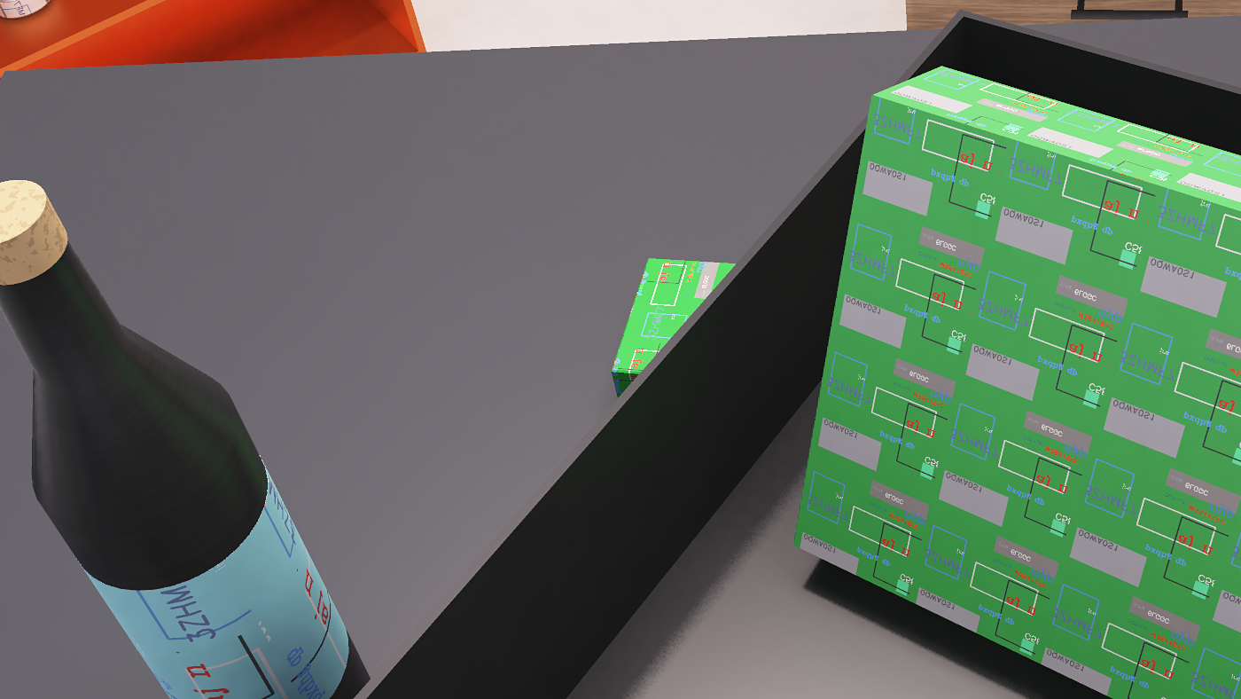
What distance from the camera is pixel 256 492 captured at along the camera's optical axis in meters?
0.628

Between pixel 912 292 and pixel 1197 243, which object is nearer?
pixel 1197 243

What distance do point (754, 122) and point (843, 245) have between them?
0.646 feet

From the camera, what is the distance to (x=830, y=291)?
797mm

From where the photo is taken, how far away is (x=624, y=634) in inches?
29.32

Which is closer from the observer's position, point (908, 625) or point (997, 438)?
point (997, 438)

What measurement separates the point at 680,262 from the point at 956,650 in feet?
0.824

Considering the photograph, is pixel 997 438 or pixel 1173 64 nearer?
pixel 997 438

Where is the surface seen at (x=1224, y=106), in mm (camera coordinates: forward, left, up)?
(752, -266, 107)

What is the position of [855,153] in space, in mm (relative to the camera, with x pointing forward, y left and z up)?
(768, -106, 88)

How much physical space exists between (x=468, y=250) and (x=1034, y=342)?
388mm

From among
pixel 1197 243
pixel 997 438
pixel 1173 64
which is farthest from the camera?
pixel 1173 64

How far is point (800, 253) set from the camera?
0.757m

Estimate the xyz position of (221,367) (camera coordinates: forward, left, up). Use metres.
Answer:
(0.904, 0.211, -0.010)

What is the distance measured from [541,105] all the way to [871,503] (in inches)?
15.82

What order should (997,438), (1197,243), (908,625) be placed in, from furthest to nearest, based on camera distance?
(908,625), (997,438), (1197,243)

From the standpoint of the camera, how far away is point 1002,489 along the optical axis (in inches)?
26.02

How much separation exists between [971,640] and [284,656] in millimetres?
282

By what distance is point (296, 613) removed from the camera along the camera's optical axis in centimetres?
66.7

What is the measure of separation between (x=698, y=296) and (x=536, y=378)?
3.63 inches

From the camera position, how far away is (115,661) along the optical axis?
2.576 feet

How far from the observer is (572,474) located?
0.665 metres

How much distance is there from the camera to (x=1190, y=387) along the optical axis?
0.601 m
